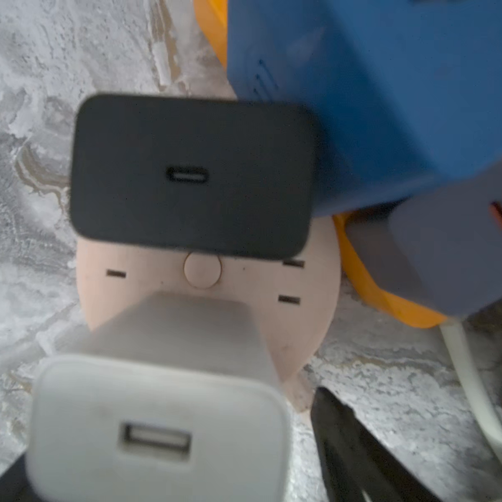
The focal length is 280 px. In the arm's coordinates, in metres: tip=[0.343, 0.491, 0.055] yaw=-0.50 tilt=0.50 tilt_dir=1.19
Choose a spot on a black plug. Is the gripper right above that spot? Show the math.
Black plug: at (191, 173)
Spot straight below the gripper: (216, 362)
Gap right in the picture ≈ -0.001 m
Gap up in the picture ≈ 0.063 m
Picture right, in the arm's axes = (cos(yaw), sin(yaw)) = (cos(-0.50), sin(-0.50)) = (0.878, -0.479)
Picture up, in the arm's axes = (-sin(yaw), cos(yaw)) = (0.479, 0.878)
Move = gap right * picture right + gap up * picture up = -0.001 * (0.878, -0.479) + 0.063 * (0.479, 0.878) = (0.029, 0.056) m
Goal = tip + move = (0.343, 0.491) + (0.029, 0.056) = (0.372, 0.547) m
Distance to move = sqrt(0.029^2 + 0.056^2) = 0.063 m
Lined up (within 0.02 m)? 0.063 >= 0.02, so no
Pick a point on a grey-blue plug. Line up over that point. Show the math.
Grey-blue plug: at (470, 243)
Spot straight below the gripper: (216, 362)
Gap right in the picture ≈ 0.059 m
Gap up in the picture ≈ 0.050 m
Picture right, in the arm's axes = (cos(yaw), sin(yaw)) = (cos(-0.50), sin(-0.50)) = (0.878, -0.479)
Picture up, in the arm's axes = (-sin(yaw), cos(yaw)) = (0.479, 0.878)
Move = gap right * picture right + gap up * picture up = 0.059 * (0.878, -0.479) + 0.050 * (0.479, 0.878) = (0.076, 0.016) m
Goal = tip + move = (0.343, 0.491) + (0.076, 0.016) = (0.419, 0.507) m
Distance to move = sqrt(0.076^2 + 0.016^2) = 0.078 m
Lined up before the move (within 0.02 m)? 0.078 >= 0.02, so no
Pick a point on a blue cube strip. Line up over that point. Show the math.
Blue cube strip: at (426, 87)
Spot straight below the gripper: (216, 362)
Gap right in the picture ≈ 0.035 m
Gap up in the picture ≈ 0.070 m
Picture right, in the arm's axes = (cos(yaw), sin(yaw)) = (cos(-0.50), sin(-0.50)) = (0.878, -0.479)
Picture up, in the arm's axes = (-sin(yaw), cos(yaw)) = (0.479, 0.878)
Move = gap right * picture right + gap up * picture up = 0.035 * (0.878, -0.479) + 0.070 * (0.479, 0.878) = (0.064, 0.045) m
Goal = tip + move = (0.343, 0.491) + (0.064, 0.045) = (0.407, 0.536) m
Distance to move = sqrt(0.064^2 + 0.045^2) = 0.078 m
Lined up before the move (within 0.02 m)? 0.078 >= 0.02, so no
